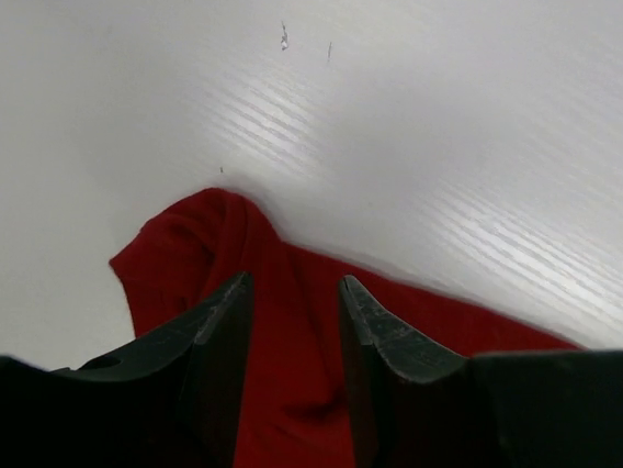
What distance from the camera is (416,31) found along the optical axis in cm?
17.6

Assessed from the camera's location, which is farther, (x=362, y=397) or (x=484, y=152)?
(x=484, y=152)

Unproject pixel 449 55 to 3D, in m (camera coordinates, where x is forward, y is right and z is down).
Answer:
(0.177, 0.057, -0.074)

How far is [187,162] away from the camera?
192 mm

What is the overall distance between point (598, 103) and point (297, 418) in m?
0.19

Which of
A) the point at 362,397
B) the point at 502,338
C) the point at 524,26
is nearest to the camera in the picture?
the point at 362,397

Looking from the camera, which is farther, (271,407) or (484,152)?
(271,407)

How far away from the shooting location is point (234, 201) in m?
0.19

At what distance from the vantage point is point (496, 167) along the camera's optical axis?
184 mm

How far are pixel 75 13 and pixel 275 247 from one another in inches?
5.26

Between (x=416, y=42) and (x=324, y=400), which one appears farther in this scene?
(x=324, y=400)

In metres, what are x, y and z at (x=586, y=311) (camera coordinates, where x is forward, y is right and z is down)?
(0.193, 0.124, 0.035)

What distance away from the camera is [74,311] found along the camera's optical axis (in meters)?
0.21

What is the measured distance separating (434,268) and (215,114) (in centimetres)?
11.9

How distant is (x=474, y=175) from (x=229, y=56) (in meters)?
0.12

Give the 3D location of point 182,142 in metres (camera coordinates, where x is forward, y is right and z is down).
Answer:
(0.191, -0.058, -0.041)

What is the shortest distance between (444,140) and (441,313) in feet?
0.25

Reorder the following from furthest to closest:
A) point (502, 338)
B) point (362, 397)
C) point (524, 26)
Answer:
point (502, 338) → point (524, 26) → point (362, 397)

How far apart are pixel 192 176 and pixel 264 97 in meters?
0.05

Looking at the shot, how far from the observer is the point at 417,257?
0.635 feet

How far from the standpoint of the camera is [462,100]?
0.18 meters

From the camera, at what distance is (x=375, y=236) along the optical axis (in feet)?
0.63

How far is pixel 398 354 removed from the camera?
78 millimetres
